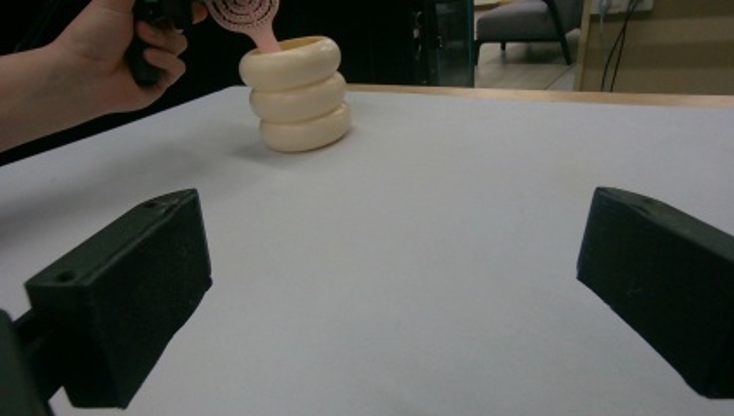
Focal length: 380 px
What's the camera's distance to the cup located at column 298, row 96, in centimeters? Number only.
36.2
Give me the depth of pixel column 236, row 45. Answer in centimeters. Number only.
94.6
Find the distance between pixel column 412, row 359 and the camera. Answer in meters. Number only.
0.166
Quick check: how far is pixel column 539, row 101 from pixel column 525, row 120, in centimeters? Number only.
5.6
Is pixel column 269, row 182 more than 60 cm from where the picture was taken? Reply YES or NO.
NO
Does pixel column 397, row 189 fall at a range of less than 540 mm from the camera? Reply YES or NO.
YES
